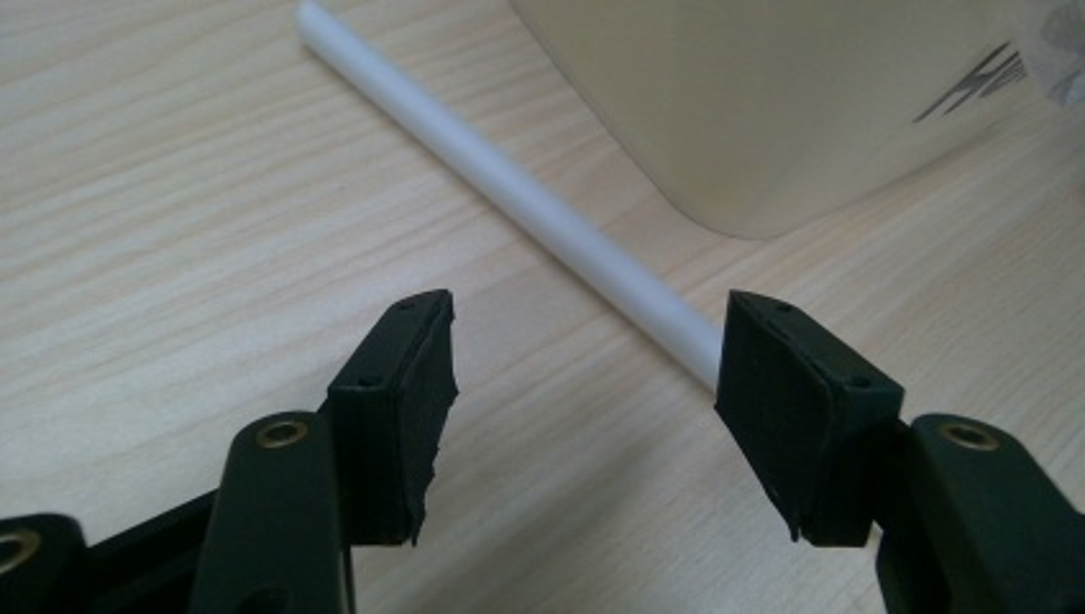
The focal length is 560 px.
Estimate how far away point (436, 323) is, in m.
0.091
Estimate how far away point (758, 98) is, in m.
0.118
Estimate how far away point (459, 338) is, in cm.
12.9
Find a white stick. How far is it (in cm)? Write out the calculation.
Pixel: (628, 285)
Endpoints: (499, 205), (525, 174)
Size in pixels = √((525 - 499)² + (205 - 174)²) = 40 px
Actual size ≈ 1.0 cm
Distance from the camera = focal length · actual size / size in pixels = 560 · 1.0 / 40 = 14.0 cm
